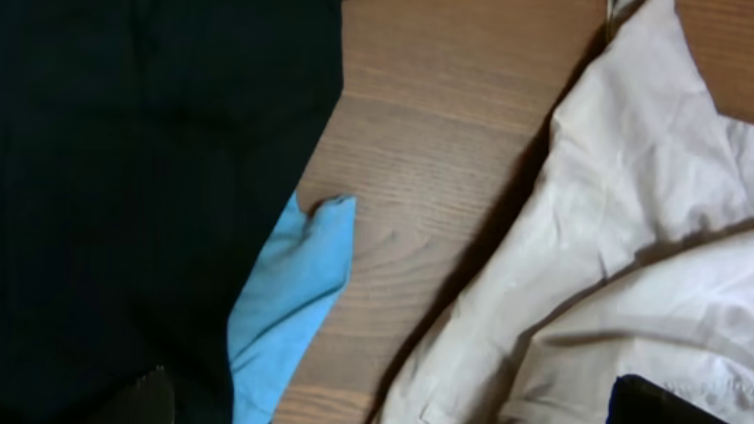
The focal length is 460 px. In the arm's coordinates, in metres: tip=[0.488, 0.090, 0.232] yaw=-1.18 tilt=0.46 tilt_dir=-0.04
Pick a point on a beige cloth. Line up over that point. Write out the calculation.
Beige cloth: at (660, 173)
Where the gripper would land: (327, 264)
Gap right in the image: about 0.255 m
Gap up in the image: about 0.069 m
Image right, in the arm's axes = (cos(yaw), sin(yaw)) = (cos(-1.18), sin(-1.18)) = (0.381, -0.925)
Image up, in the arm's axes = (-sin(yaw), cos(yaw)) = (0.925, 0.381)
Move = gap right * image right + gap up * image up = 0.255 * (0.381, -0.925) + 0.069 * (0.925, 0.381) = (0.161, -0.210) m
Goal = tip + move = (0.488, 0.090) + (0.161, -0.210) = (0.649, -0.120) m
Length of the move = sqrt(0.161^2 + (-0.210)^2) = 0.265 m
Lined up to begin with (within 0.02 m)? 0.265 >= 0.02, so no
